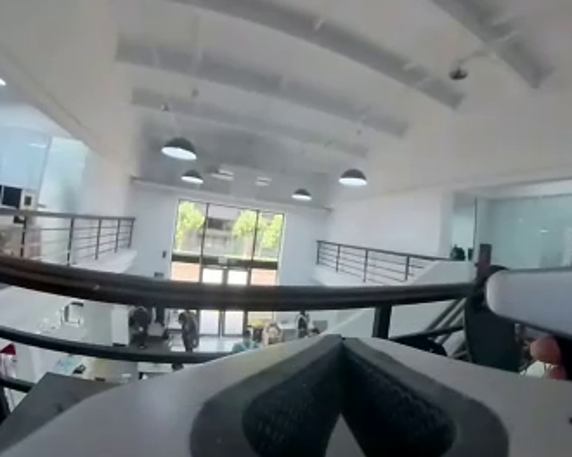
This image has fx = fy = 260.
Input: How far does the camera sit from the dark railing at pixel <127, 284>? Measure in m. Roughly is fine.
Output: 0.71 m
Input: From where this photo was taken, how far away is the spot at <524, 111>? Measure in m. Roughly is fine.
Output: 2.76 m
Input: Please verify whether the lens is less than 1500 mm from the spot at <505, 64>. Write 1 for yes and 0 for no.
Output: 0
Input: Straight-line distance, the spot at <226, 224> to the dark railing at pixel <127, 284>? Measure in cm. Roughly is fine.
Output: 653 cm
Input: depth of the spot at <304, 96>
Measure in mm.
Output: 4526 mm
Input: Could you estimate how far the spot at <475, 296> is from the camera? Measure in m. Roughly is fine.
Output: 0.86 m
